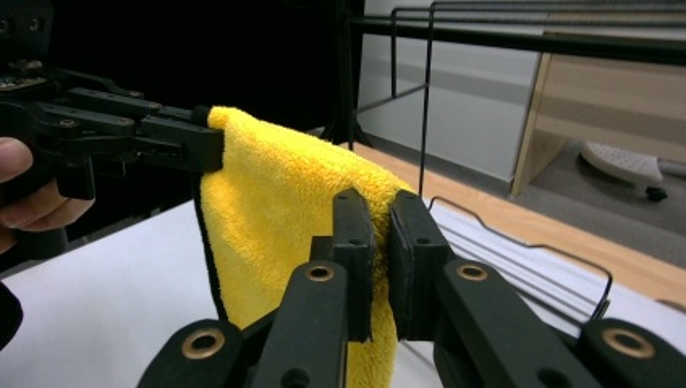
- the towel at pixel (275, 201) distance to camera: 15cm
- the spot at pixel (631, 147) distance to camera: 117cm
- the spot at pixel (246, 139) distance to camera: 17cm
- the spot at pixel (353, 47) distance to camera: 164cm
